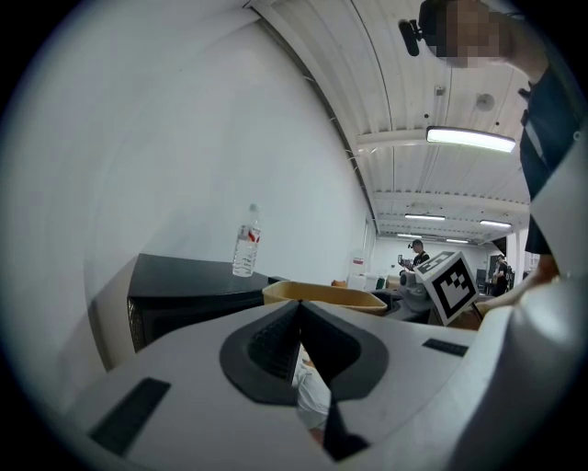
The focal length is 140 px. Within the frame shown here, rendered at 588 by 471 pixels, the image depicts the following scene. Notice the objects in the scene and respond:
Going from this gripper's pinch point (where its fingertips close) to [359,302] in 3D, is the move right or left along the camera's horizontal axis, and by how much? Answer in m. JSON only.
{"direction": "right", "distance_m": 0.106}

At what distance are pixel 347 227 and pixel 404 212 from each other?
3.05 m

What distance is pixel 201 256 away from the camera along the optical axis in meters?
0.49

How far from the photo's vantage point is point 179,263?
1.158 ft

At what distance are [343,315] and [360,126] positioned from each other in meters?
2.28

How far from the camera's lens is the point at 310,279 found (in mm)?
1259

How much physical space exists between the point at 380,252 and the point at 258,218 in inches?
203.45

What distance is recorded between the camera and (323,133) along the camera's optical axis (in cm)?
127.5

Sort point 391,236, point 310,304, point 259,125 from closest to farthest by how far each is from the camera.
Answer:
point 310,304 < point 259,125 < point 391,236

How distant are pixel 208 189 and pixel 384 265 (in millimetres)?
5268

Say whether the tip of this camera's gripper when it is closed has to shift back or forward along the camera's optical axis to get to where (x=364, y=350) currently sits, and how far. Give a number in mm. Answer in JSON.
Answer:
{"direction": "back", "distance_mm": 66}

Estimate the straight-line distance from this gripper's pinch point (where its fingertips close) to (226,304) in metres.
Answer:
0.21

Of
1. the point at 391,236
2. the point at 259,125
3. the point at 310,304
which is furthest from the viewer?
the point at 391,236

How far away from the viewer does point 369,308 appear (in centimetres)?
14.1

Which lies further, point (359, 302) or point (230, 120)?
point (230, 120)

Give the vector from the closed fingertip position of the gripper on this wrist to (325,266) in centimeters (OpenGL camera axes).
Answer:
(32.2, -31.0, -140.2)

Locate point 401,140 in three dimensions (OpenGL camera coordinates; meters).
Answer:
(1.376, 1.232, -1.355)

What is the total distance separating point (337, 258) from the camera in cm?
180.9

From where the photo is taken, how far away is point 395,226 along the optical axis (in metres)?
4.13

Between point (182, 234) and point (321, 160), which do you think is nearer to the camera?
point (182, 234)

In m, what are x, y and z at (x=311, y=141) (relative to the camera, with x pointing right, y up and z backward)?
(0.139, 0.822, -1.091)

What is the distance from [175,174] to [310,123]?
116.5 cm

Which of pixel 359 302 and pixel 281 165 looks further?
pixel 281 165

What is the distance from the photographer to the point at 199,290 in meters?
0.22

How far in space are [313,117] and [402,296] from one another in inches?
60.41

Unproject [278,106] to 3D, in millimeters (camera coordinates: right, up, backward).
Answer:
(-117, 860, -735)

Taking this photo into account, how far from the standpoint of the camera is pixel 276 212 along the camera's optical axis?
83.1 centimetres
